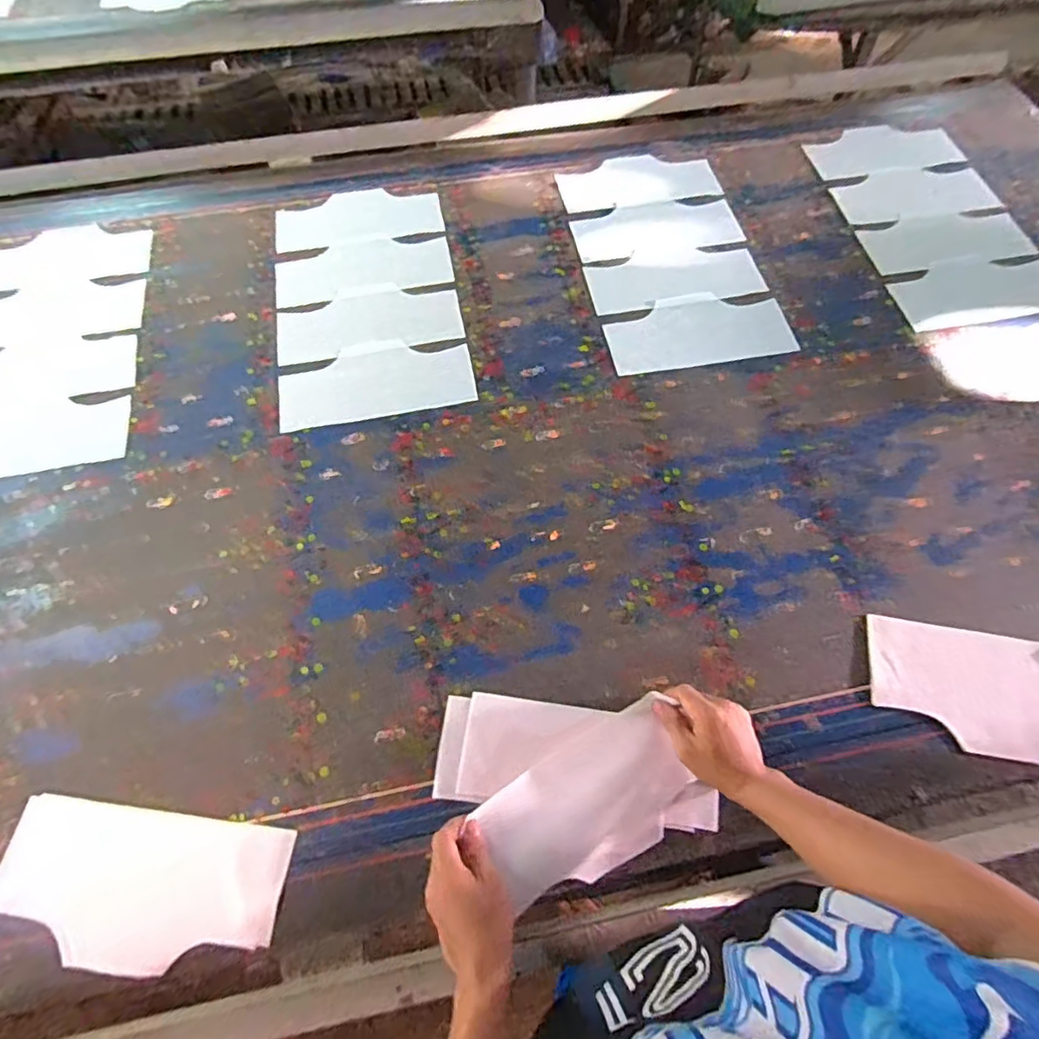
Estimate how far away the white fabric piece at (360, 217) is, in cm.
100.9
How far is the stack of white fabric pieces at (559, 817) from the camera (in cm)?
60.3
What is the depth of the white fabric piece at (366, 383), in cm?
84.6
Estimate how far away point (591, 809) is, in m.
0.589
